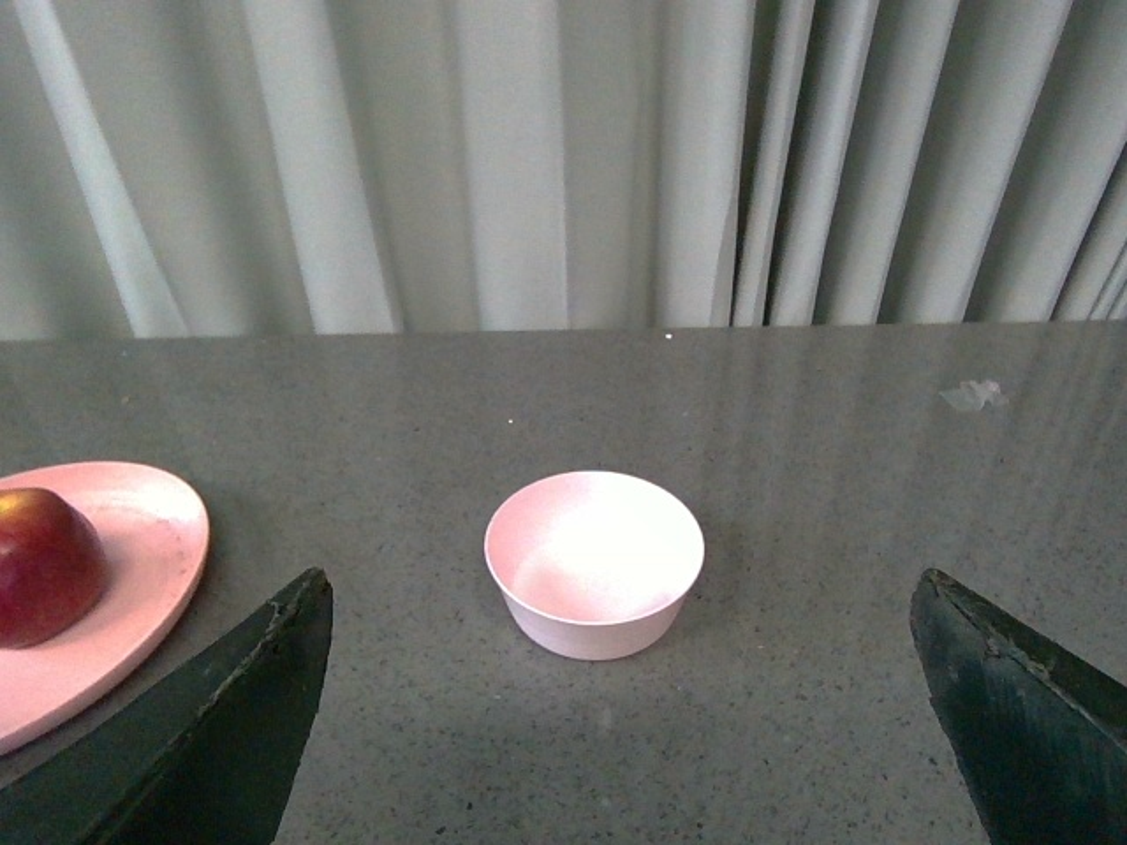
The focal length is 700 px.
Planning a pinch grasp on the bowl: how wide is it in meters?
0.118m.
